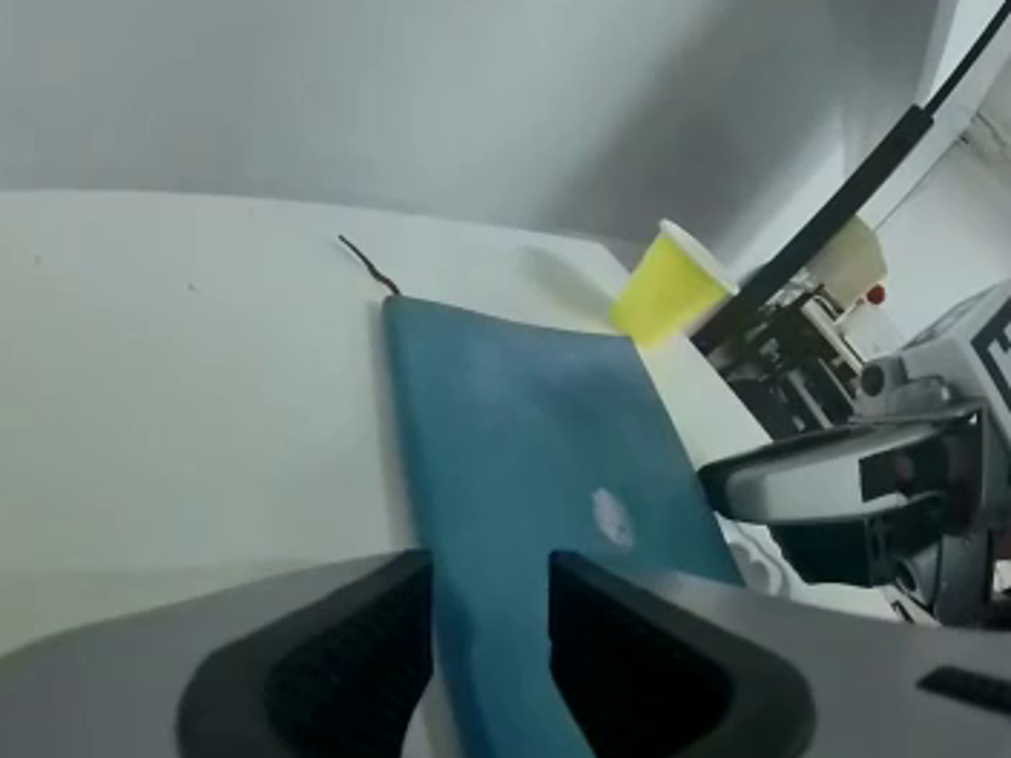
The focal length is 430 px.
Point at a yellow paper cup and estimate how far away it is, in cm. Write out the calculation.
Location: (676, 285)
Endpoints: (636, 270), (701, 313)
Span in pixels = sqrt((701 - 636)**2 + (313 - 270)**2) = 78 px
Physical span ~ 5.6 cm
Depth = focal length * physical span / span in pixels = 430 * 5.6 / 78 = 30.9 cm
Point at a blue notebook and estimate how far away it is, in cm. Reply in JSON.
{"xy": [541, 443], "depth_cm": 17.4}
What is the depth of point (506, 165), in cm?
54.9
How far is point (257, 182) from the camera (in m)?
0.374
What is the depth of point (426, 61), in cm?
36.9
